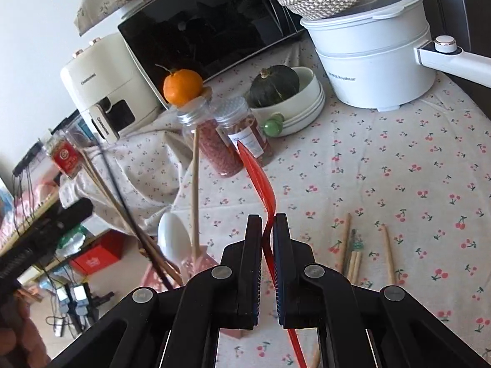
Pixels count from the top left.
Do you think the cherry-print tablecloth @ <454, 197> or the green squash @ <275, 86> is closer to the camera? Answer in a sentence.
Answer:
Of the two, the cherry-print tablecloth @ <454, 197> and the green squash @ <275, 86>, the one nearest the camera is the cherry-print tablecloth.
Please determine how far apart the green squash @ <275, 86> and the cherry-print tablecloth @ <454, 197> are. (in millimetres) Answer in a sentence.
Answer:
The actual distance between the green squash @ <275, 86> and the cherry-print tablecloth @ <454, 197> is close to 344 millimetres.
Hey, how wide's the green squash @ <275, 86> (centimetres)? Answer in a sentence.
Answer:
Width-wise, the green squash @ <275, 86> comes in at 10.5 centimetres.
